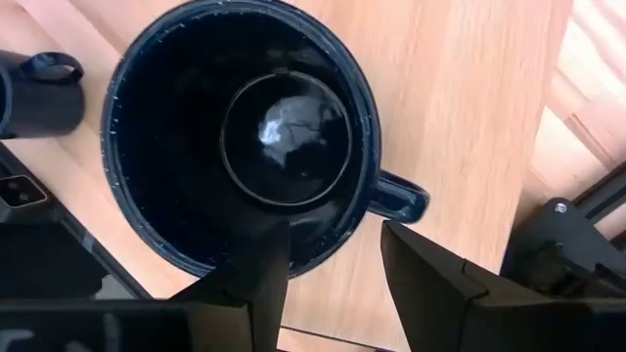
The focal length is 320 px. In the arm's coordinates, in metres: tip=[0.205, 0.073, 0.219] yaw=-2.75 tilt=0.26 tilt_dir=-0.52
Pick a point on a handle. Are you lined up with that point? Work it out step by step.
Handle: pixel (44, 60)
Going straight down, the gripper lands at: (341, 232)
Error right in the image ≈ -0.296 m
Error up in the image ≈ 0.100 m
Image right, in the arm's axes = (cos(yaw), sin(yaw)) = (cos(-2.75), sin(-2.75)) = (-0.924, -0.382)
Image up, in the arm's axes = (-sin(yaw), cos(yaw)) = (0.382, -0.924)
Move = error right · image right + error up · image up = -0.296 · (-0.924, -0.382) + 0.100 · (0.382, -0.924) = (0.312, 0.021) m
New position = tip + move = (0.205, 0.073) + (0.312, 0.021) = (0.517, 0.094) m
Distance to move = √(0.312² + 0.021²) = 0.313 m
Lined up (within 0.02 m)? 0.313 ≥ 0.02, so no
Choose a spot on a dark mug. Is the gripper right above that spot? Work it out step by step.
Dark mug: pixel (42, 99)
Going straight down, the gripper lands at: (341, 232)
Error right in the image ≈ -0.314 m
Error up in the image ≈ 0.065 m
Image right, in the arm's axes = (cos(yaw), sin(yaw)) = (cos(-2.75), sin(-2.75)) = (-0.924, -0.382)
Image up, in the arm's axes = (-sin(yaw), cos(yaw)) = (0.382, -0.924)
Move = error right · image right + error up · image up = -0.314 · (-0.924, -0.382) + 0.065 · (0.382, -0.924) = (0.315, 0.060) m
New position = tip + move = (0.205, 0.073) + (0.315, 0.060) = (0.520, 0.133) m
Distance to move = √(0.315² + 0.060²) = 0.321 m
Lined up (within 0.02 m)? 0.321 ≥ 0.02, so no
